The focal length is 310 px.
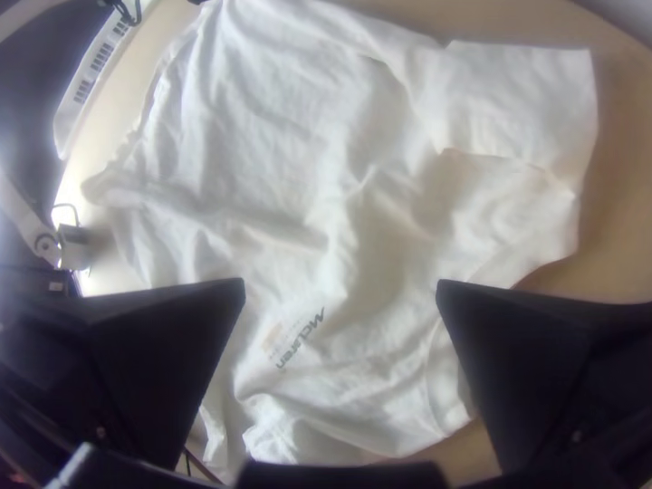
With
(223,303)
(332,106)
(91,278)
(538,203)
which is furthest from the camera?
(91,278)

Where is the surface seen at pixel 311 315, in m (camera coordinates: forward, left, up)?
(0.252, 0.012, -0.059)

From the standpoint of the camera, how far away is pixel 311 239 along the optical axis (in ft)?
0.929

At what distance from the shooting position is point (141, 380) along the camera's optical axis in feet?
0.186

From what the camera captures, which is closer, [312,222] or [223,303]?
[223,303]

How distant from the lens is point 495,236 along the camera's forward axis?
0.215 meters

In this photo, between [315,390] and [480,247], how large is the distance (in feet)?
0.624

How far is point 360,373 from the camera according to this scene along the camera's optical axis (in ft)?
0.825

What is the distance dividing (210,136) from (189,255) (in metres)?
0.143

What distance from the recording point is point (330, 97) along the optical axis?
0.948ft

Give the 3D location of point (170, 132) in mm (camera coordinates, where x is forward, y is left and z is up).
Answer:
(373, 218, 148)

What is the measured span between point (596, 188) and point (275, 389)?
351 mm

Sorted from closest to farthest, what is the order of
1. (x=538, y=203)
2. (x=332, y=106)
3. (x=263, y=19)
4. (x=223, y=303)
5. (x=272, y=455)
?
(x=223, y=303) → (x=538, y=203) → (x=272, y=455) → (x=332, y=106) → (x=263, y=19)

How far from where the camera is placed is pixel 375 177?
0.809ft

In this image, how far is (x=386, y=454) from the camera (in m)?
0.238

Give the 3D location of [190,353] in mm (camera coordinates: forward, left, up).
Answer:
(77, 37, -31)

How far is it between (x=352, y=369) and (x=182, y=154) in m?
0.322

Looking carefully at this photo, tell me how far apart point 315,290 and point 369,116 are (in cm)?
16.2

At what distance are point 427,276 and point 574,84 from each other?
0.700 feet

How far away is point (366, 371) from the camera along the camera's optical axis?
25.0 centimetres

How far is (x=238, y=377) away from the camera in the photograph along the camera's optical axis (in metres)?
0.293

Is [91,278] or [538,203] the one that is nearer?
[538,203]

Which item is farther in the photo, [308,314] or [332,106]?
[332,106]
